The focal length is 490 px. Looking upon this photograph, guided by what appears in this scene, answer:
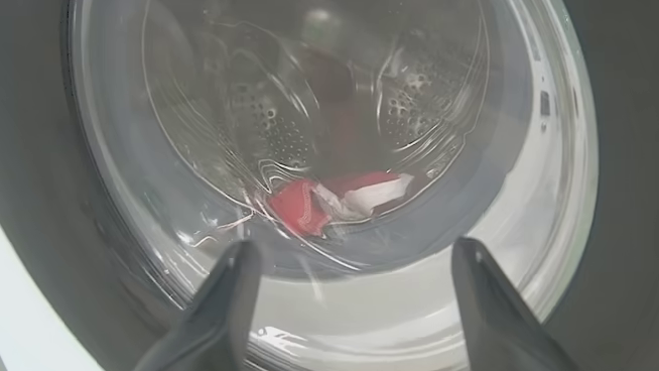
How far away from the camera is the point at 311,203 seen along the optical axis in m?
0.468

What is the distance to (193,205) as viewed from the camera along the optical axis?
432 mm

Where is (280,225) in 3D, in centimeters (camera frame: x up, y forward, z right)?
(-3.9, 46.8, -4.5)

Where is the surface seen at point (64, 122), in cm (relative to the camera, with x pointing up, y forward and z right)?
(4.5, 36.8, -19.2)

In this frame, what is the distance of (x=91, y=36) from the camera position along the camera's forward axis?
35.5 cm

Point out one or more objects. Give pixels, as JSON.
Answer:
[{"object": "perforated steel drum", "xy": [274, 125]}]

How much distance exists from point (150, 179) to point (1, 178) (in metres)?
0.104

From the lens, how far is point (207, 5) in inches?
14.91

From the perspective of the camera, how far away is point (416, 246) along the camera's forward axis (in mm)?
430

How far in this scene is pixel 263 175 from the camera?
45.8 cm

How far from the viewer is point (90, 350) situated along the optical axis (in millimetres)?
420

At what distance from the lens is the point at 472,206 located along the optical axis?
0.417 metres

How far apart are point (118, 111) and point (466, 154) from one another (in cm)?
28.0

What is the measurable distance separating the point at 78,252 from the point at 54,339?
0.120 metres

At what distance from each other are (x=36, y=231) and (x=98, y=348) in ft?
0.377
